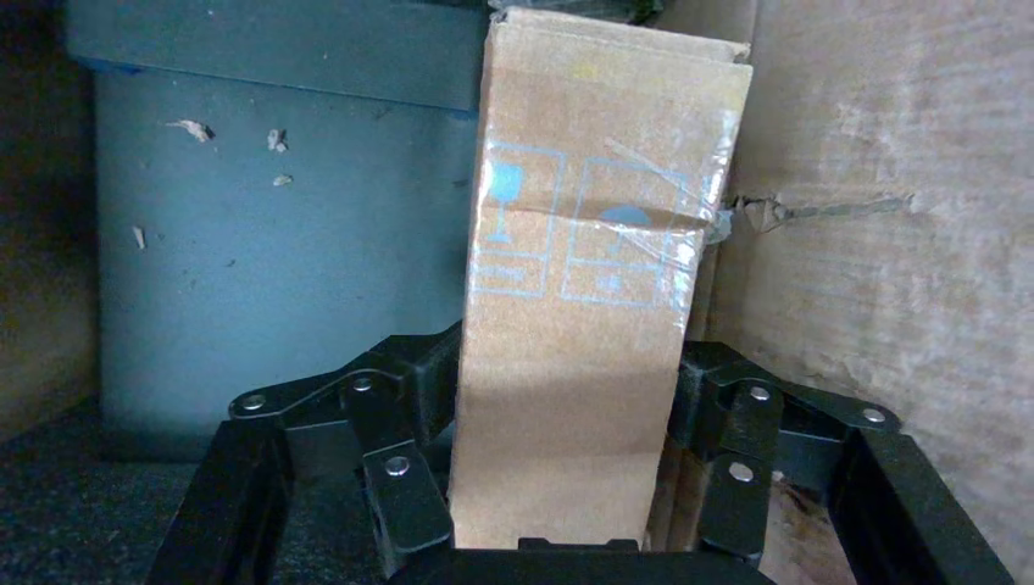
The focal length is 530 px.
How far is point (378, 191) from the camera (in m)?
0.245
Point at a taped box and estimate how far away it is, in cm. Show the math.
Location: (612, 98)
Opposite edges: (467, 275), (689, 300)
Span in pixels = sqrt((689 - 467)^2 + (300 - 275)^2) = 223 px
True span ≈ 5.0 cm
Depth = focal length * true span / span in pixels = 530 * 5.0 / 223 = 11.9 cm
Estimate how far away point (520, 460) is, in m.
0.126
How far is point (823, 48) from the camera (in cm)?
12.2
